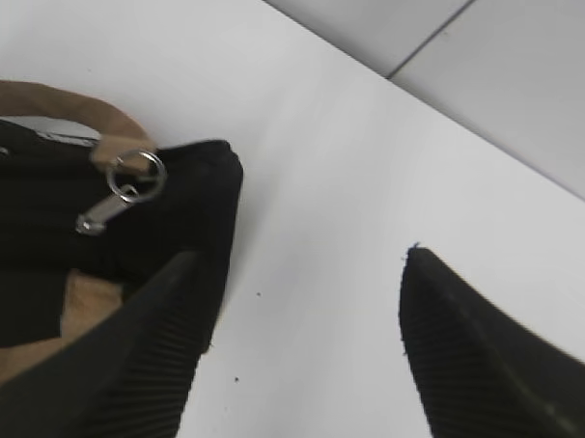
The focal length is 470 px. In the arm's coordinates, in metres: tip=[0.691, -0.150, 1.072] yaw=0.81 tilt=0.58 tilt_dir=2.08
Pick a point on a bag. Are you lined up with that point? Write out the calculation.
Bag: at (87, 250)
Spot straight below the gripper: (235, 261)
Offset right in the picture: about -0.106 m
Offset up in the picture: about 0.010 m
Picture right, in the arm's axes = (cos(yaw), sin(yaw)) = (cos(0.81), sin(0.81)) = (0.689, 0.724)
Picture up, in the arm's axes = (-sin(yaw), cos(yaw)) = (-0.724, 0.689)
Move = offset right * picture right + offset up * picture up = -0.106 * (0.689, 0.724) + 0.010 * (-0.724, 0.689) = (-0.080, -0.070) m
Goal = tip + move = (0.691, -0.150) + (-0.080, -0.070) = (0.611, -0.220) m
Length of the move = sqrt((-0.080)^2 + (-0.070)^2) = 0.106 m
Lined up (within 0.02 m)? 0.106 >= 0.02, so no
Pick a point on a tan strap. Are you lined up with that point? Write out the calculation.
Tan strap: at (22, 99)
Spot straight below the gripper: (235, 261)
Offset right in the picture: about -0.158 m
Offset up in the picture: about 0.120 m
Picture right, in the arm's axes = (cos(yaw), sin(yaw)) = (cos(0.81), sin(0.81)) = (0.689, 0.724)
Picture up, in the arm's axes = (-sin(yaw), cos(yaw)) = (-0.724, 0.689)
Move = offset right * picture right + offset up * picture up = -0.158 * (0.689, 0.724) + 0.120 * (-0.724, 0.689) = (-0.196, -0.032) m
Goal = tip + move = (0.691, -0.150) + (-0.196, -0.032) = (0.495, -0.182) m
Length of the move = sqrt((-0.196)^2 + (-0.032)^2) = 0.199 m
Lined up (within 0.02 m)? 0.199 >= 0.02, so no
